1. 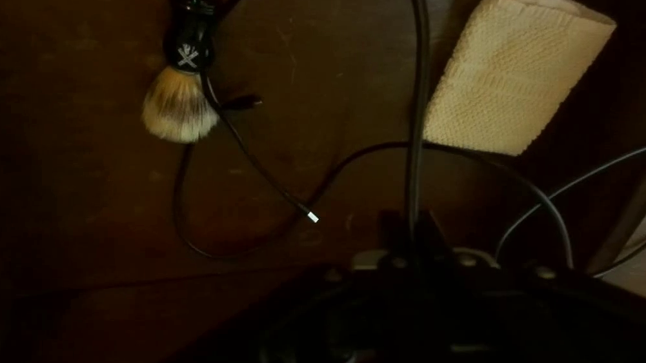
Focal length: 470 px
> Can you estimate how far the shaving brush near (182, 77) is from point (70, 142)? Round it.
0.11 m
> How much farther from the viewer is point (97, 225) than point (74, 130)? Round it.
0.06 m
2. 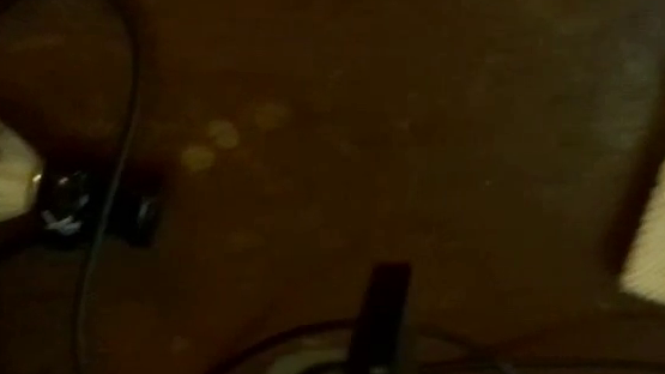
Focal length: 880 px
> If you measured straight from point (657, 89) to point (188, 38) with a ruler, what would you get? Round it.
0.23 m
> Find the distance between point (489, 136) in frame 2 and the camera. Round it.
0.43 m
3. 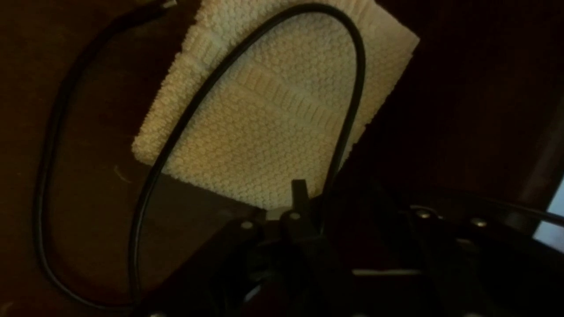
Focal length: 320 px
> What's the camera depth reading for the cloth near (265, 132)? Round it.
0.19 m
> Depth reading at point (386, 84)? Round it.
0.20 m
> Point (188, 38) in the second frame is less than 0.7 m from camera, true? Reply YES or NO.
YES
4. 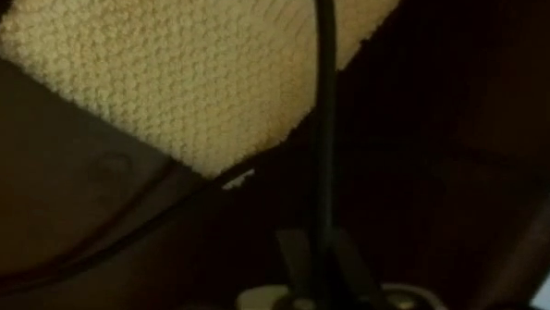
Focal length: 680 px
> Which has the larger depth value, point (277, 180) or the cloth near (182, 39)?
Point (277, 180)
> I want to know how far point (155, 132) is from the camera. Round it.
0.25 m
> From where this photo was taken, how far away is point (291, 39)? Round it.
0.26 m
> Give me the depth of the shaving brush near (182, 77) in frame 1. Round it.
0.35 m
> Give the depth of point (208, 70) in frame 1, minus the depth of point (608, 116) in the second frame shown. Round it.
-0.07 m
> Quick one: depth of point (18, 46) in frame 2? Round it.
0.42 m
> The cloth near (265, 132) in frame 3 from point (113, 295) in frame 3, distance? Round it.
0.14 m
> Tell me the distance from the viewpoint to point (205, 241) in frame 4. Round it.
0.31 m
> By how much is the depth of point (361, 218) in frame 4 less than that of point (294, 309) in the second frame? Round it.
0.19 m
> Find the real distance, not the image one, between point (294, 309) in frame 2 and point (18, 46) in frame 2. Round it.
0.18 m
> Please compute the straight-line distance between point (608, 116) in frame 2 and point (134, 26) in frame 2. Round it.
0.23 m
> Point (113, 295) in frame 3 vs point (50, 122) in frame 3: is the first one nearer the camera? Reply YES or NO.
NO
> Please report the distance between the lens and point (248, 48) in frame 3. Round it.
0.17 m
